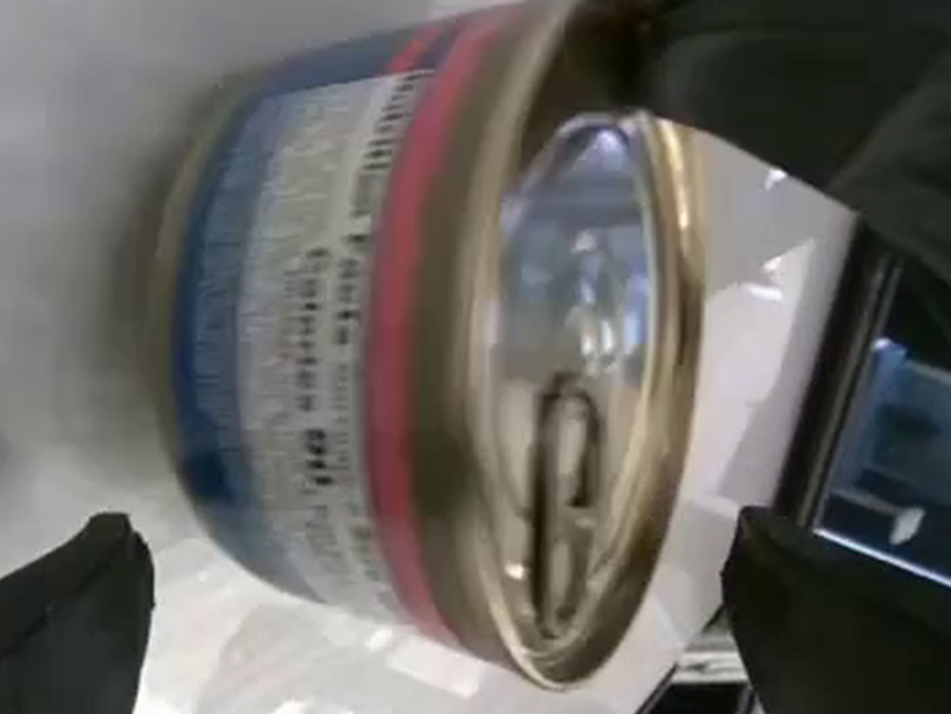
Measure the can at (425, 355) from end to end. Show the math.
True size: about 7.6 cm
Edge pixels: (425, 25), (425, 631)
Size in the image = 631 - 25 = 606 px
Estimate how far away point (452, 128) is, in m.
0.10
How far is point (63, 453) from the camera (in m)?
0.12
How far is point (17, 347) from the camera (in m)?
0.11
